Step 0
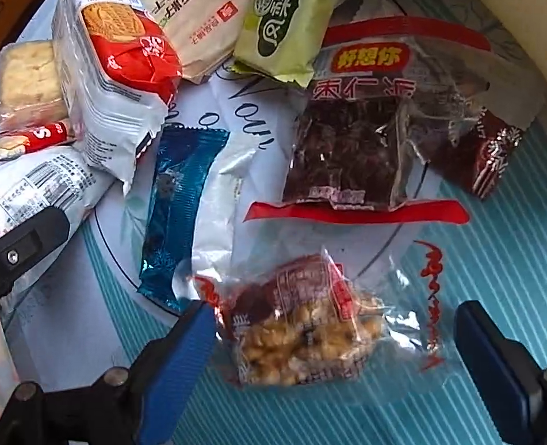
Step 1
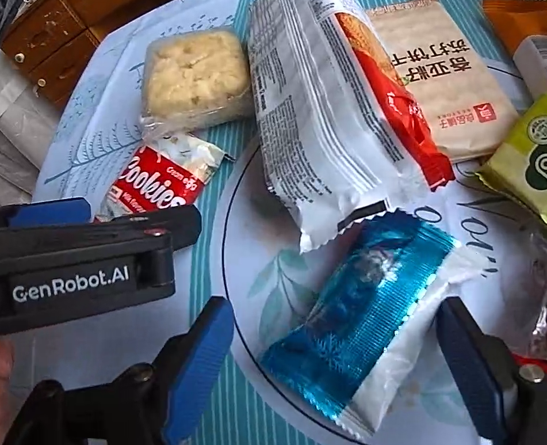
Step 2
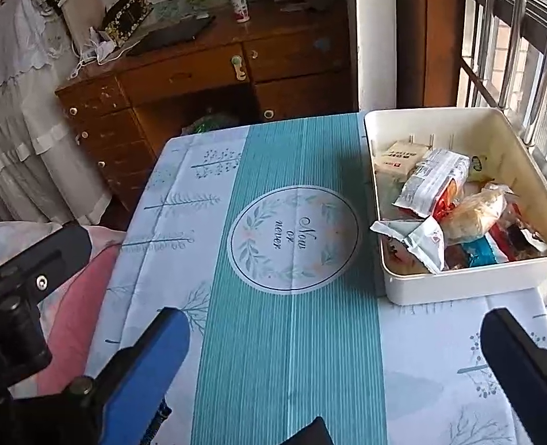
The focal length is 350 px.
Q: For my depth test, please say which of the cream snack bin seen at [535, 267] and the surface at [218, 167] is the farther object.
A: surface at [218, 167]
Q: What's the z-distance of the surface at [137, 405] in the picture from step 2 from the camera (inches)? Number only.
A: 3.4
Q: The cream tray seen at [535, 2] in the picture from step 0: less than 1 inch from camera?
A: no
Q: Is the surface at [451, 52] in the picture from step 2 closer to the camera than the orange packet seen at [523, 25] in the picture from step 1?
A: no
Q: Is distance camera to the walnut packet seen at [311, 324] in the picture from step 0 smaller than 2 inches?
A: no
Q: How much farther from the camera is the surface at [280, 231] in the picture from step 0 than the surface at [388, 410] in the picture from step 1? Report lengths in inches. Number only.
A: 1.3
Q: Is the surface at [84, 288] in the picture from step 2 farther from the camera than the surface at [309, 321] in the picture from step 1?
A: yes
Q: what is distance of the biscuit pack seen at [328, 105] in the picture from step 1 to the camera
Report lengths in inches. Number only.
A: 4.6
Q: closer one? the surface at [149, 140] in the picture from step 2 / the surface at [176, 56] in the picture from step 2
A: surface at [176, 56] in the picture from step 2
